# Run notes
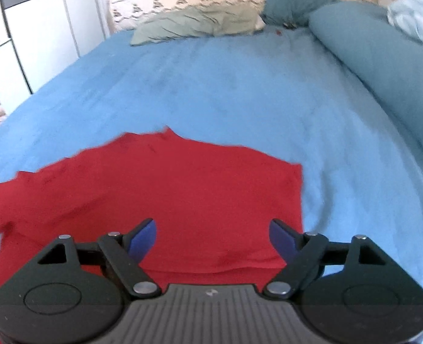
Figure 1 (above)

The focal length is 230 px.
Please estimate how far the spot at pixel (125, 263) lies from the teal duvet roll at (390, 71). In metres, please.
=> 0.559 metres
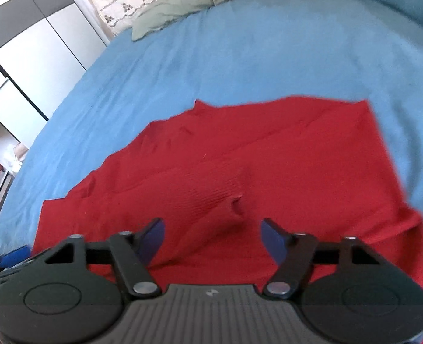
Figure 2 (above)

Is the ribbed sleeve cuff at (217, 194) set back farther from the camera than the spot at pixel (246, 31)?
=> nope
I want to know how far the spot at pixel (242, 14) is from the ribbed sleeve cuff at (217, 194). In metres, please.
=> 0.622 metres
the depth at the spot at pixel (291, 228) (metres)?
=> 0.149 metres
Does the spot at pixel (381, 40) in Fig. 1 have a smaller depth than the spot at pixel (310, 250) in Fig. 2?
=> nope
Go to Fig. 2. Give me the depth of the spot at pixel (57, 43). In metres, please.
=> 0.927 metres
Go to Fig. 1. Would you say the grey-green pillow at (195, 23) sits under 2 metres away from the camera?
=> yep
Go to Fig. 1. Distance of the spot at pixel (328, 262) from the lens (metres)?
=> 0.081 metres
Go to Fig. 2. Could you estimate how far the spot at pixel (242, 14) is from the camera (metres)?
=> 0.556 metres
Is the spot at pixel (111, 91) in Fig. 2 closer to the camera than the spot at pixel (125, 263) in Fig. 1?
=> nope
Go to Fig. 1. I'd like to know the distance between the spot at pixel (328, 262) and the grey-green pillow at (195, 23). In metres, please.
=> 1.087 metres
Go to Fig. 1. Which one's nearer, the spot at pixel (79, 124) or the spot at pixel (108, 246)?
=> the spot at pixel (108, 246)
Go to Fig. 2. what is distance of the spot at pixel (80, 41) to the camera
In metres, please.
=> 1.118 metres
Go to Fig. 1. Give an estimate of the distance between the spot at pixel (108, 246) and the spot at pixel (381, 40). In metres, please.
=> 0.668 metres
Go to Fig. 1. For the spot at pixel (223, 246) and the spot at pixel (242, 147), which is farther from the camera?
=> the spot at pixel (242, 147)
